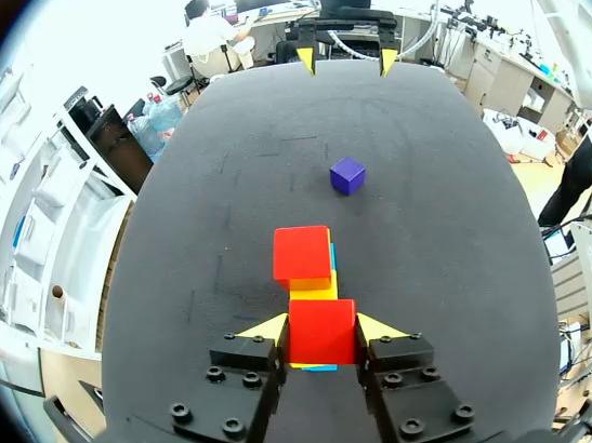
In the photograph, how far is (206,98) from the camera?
50.3cm

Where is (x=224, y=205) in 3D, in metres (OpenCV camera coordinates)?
(-0.098, -0.022, 0.303)

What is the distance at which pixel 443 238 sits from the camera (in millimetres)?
229

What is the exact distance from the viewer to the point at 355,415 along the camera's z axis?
0.501 feet

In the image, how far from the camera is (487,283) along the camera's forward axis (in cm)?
18.8

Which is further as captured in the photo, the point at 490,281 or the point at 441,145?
the point at 441,145

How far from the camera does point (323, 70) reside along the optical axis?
1.574 feet

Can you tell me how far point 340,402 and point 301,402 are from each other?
0.038 m

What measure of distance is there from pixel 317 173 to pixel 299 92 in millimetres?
247

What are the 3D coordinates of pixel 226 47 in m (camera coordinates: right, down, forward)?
(-0.583, -1.359, 1.336)

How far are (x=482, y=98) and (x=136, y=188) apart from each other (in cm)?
284.6

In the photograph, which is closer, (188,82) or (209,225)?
(209,225)

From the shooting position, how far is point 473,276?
0.649ft

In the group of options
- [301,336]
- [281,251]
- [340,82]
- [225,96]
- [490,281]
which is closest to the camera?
[301,336]

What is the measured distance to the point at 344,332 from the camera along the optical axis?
92mm

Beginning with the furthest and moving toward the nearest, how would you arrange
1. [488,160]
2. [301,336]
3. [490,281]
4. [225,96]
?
[225,96]
[488,160]
[490,281]
[301,336]

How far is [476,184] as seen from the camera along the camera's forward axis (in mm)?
257

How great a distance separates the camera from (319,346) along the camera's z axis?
9.0 cm

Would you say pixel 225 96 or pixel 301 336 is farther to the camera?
pixel 225 96

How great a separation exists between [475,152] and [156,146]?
2.125m

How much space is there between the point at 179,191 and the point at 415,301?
36.5 centimetres

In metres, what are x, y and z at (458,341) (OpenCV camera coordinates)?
(0.165, 0.125, 0.167)

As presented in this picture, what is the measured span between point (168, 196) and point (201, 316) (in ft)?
0.692
